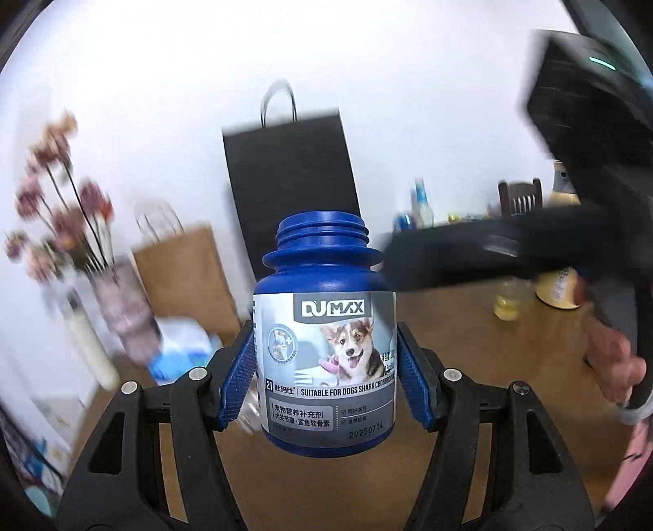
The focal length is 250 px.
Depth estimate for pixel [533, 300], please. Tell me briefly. The depth of pixel [533, 300] is 16.9in.
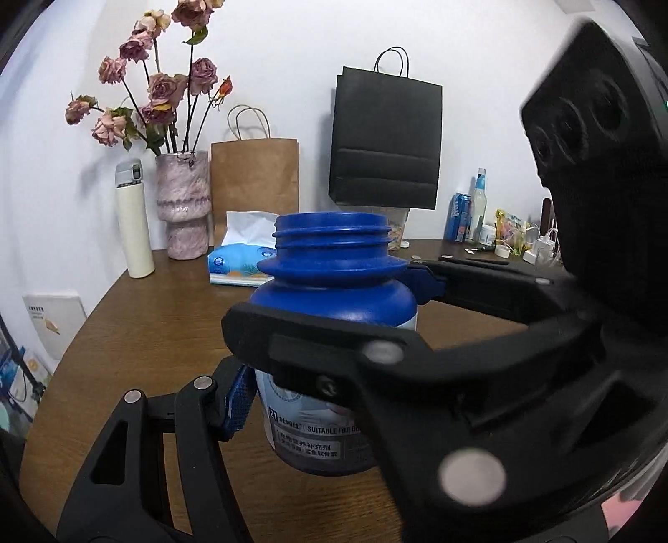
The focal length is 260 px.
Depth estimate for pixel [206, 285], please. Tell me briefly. The depth of pixel [206, 285] is 16.5in.
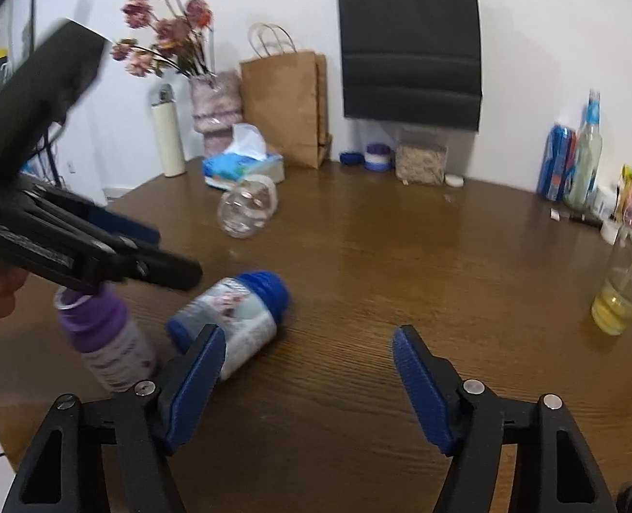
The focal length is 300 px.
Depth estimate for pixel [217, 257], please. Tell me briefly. The depth of pixel [217, 257] is 14.4in.
